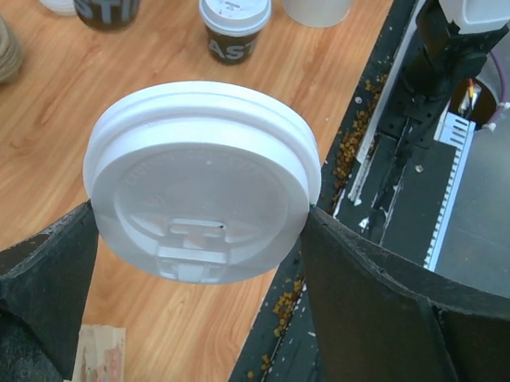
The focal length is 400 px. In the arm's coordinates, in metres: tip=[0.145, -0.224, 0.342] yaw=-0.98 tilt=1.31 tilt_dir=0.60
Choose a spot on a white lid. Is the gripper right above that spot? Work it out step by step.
White lid: pixel (201, 164)
Going straight down, the gripper lands at: (200, 210)
Offset right in the image ~ 0.001 m
Offset up in the image ~ 0.004 m
Image right, in the arm's axes = (cos(yaw), sin(yaw)) = (cos(-0.98), sin(-0.98)) = (0.557, -0.830)
Image up, in the arm's axes = (-sin(yaw), cos(yaw)) = (0.830, 0.557)
Move = offset right * image right + offset up * image up = 0.001 * (0.557, -0.830) + 0.004 * (0.830, 0.557) = (0.004, 0.001) m
New position = tip + move = (0.145, -0.224) + (0.004, 0.001) = (0.149, -0.223) m
Distance to move = sqrt(0.004**2 + 0.001**2) = 0.004 m
Lined up (within 0.02 m)? 0.004 < 0.02, so yes
